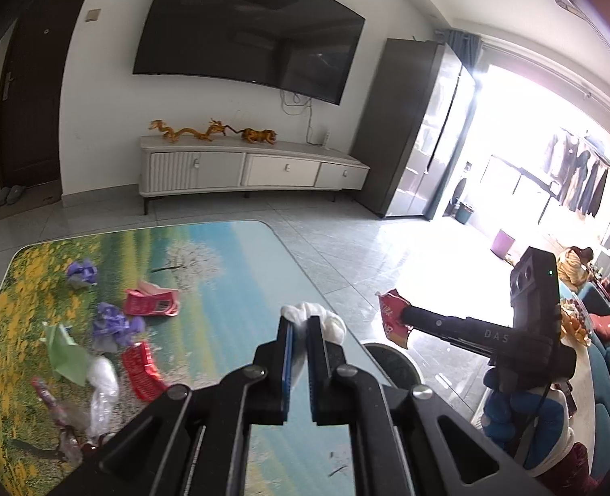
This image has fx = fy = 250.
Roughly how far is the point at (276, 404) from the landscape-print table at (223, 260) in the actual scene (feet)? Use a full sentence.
As the crow flies, the point at (276, 404) to the landscape-print table at (223, 260) is 1.2 feet.

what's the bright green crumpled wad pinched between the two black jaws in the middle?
it's white, not green

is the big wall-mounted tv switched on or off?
it looks switched off, since the screen is dark.

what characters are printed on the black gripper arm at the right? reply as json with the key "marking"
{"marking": "D45"}

